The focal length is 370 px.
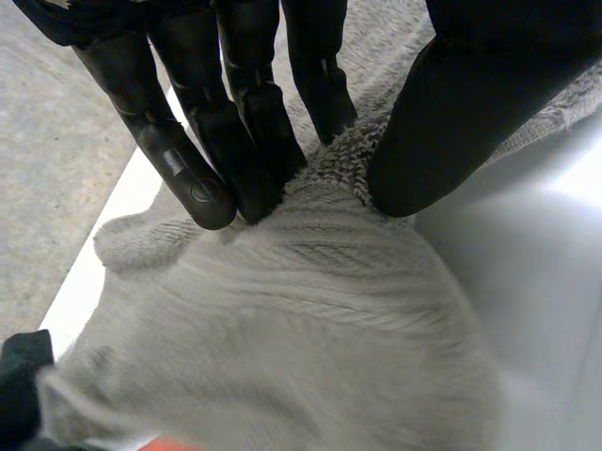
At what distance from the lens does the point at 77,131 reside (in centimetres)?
47.1

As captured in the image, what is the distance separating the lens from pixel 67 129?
464 mm

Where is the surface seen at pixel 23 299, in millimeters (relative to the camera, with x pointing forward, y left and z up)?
(463, 352, -90)

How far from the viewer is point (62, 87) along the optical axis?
0.46 m

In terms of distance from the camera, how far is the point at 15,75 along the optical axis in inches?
16.74

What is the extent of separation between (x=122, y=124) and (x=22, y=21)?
0.15 metres

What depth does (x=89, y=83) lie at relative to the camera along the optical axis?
473mm

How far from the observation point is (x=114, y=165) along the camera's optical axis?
1.652 feet

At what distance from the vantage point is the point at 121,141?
0.51 meters

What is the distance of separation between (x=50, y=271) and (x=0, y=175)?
0.13 meters

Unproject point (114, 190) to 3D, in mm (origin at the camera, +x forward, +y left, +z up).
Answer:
(501, 256, 52)

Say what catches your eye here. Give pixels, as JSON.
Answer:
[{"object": "towel", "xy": [310, 311]}]

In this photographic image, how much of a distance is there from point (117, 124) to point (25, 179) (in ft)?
0.43

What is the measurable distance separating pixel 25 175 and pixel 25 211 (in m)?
0.04

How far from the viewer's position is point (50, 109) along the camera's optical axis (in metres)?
0.45
